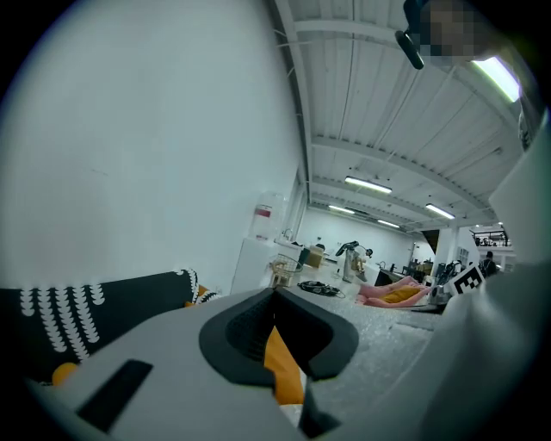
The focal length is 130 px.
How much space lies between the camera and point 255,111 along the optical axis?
829mm

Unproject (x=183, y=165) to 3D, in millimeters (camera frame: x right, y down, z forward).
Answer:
(-420, -264, 501)

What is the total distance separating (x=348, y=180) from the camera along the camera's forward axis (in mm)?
2869

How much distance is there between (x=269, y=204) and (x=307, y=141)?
185.9cm

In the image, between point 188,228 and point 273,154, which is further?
point 273,154

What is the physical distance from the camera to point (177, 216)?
1.778 feet

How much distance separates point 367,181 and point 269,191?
2775 mm

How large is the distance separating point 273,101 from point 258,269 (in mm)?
1616

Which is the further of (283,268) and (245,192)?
(283,268)

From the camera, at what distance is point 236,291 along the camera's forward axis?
1182mm

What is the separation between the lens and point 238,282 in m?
1.182

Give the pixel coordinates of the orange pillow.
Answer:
(282,369)

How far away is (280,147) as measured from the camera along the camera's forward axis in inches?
58.03

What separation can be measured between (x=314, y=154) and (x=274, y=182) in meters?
2.002

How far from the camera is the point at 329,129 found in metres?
1.978

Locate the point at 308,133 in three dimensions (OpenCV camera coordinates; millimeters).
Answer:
(592, -1584, 2020)

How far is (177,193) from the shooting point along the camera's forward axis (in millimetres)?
513

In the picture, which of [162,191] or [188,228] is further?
[188,228]
